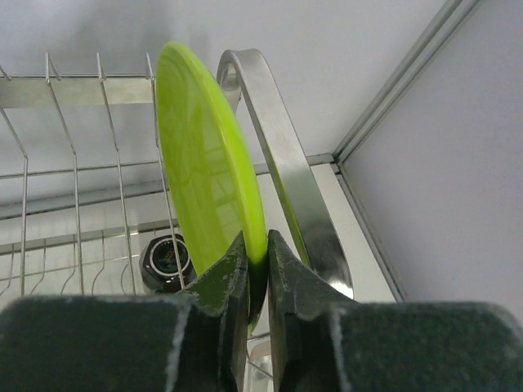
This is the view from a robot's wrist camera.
Teleop check — nudging the hand 0.04 metres forward, would it still be short of the small pale green round dish at column 198, row 136?
Yes.
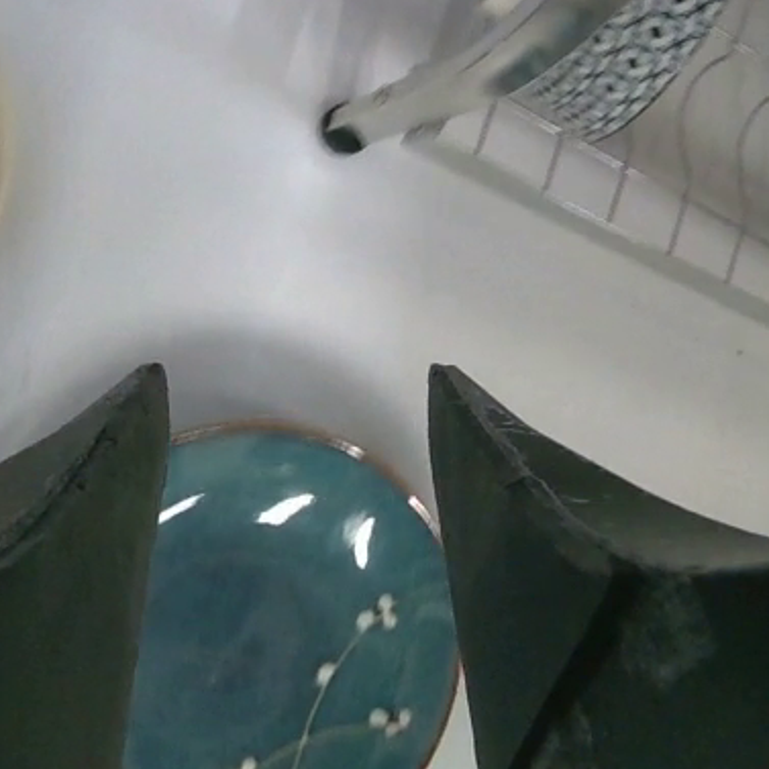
Teleop check — nudging the hand 0.04 metres forward, would it still be short of the blue-grey plate at column 298, row 635?
No.
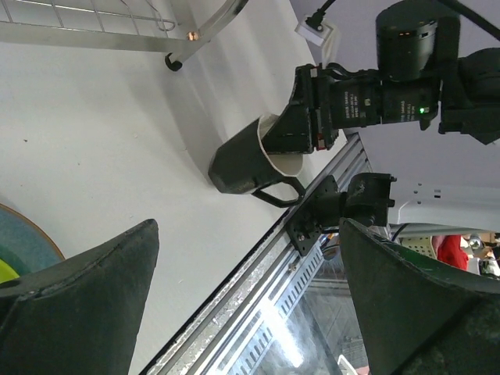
Teleop check — nudging the hand 0.024 metres forward, would it still be short of the blue-grey plate at column 28, row 250?
Yes.
